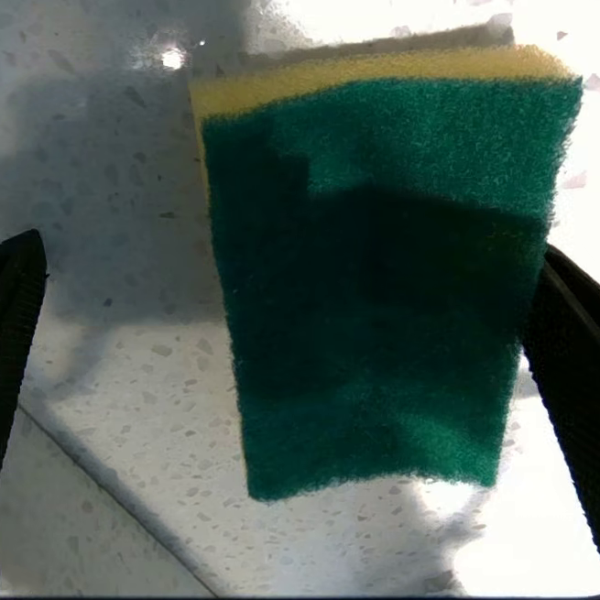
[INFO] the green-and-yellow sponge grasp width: 57 millimeters
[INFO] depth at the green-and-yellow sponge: 112 millimeters
